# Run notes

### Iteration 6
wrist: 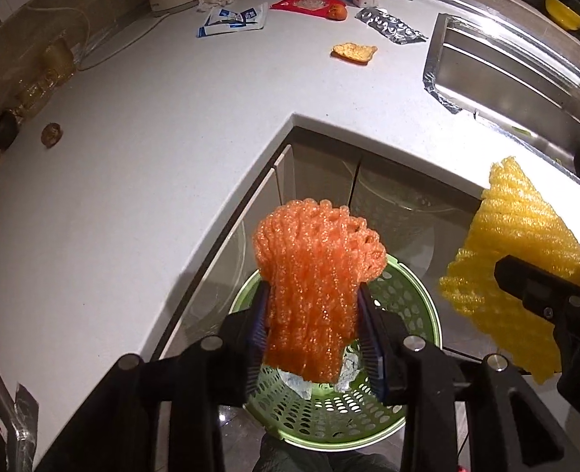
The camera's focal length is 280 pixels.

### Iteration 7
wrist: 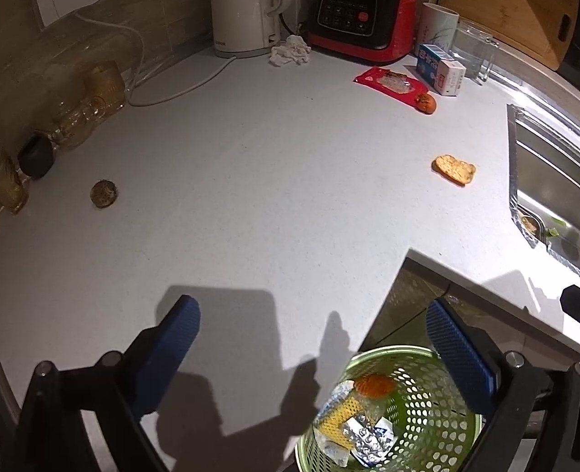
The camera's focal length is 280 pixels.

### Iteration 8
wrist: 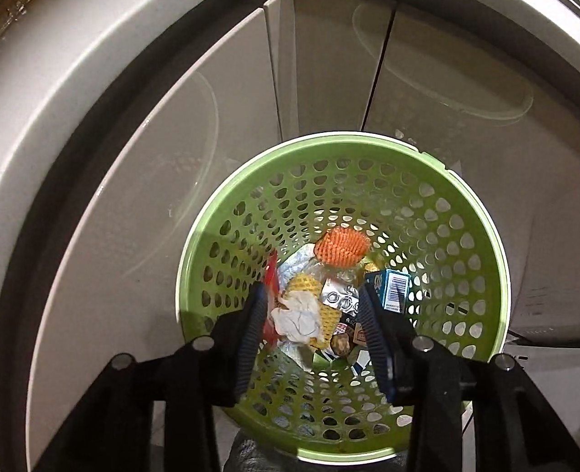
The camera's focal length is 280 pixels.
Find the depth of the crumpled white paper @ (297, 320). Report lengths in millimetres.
380 mm.
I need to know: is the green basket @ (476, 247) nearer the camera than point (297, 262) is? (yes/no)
Yes.
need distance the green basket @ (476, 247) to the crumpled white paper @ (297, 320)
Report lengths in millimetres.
255 mm.
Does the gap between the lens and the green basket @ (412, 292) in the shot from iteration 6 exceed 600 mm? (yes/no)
No.
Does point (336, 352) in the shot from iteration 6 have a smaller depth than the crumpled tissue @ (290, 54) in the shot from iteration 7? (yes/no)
Yes.
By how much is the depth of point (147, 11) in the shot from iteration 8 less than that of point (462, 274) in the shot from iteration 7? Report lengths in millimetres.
162 mm.
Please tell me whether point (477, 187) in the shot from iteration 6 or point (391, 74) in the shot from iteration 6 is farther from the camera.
Point (391, 74) in the shot from iteration 6.
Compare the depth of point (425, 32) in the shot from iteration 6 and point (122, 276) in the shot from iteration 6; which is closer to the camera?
Point (122, 276) in the shot from iteration 6.
